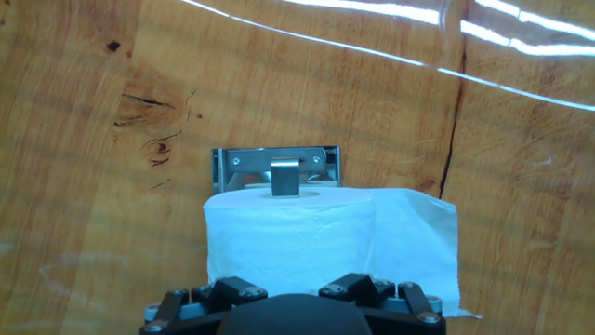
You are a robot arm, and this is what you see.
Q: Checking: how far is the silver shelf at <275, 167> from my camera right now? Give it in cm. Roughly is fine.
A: It's about 26 cm away.
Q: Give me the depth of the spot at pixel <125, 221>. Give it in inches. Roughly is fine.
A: It's roughly 13 in from the lens.
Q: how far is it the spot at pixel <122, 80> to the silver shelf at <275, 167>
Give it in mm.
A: roughly 163 mm
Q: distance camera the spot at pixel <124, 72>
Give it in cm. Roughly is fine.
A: Maybe 34 cm.
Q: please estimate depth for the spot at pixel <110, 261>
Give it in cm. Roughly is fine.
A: Its depth is about 34 cm.
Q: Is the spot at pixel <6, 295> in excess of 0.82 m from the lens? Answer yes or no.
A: no
